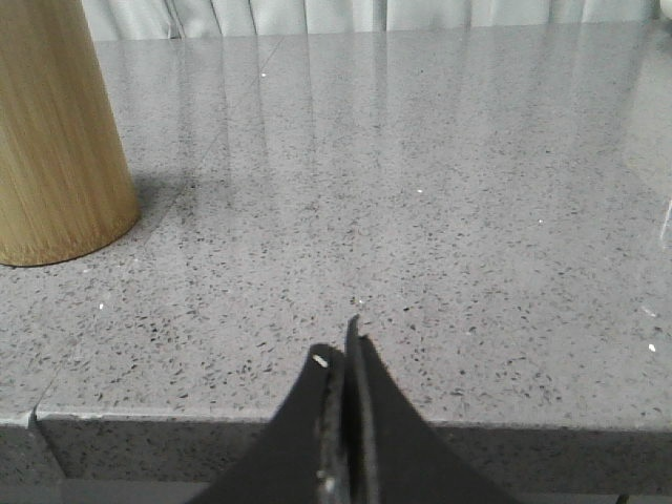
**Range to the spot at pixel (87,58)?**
24.3 centimeters

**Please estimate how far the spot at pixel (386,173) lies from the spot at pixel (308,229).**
8.2 centimeters

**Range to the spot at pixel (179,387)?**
19.0 centimeters

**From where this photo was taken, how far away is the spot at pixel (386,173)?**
33.4 centimeters

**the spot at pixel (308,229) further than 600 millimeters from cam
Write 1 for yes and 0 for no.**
0

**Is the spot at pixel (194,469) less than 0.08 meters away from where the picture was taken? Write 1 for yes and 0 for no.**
0

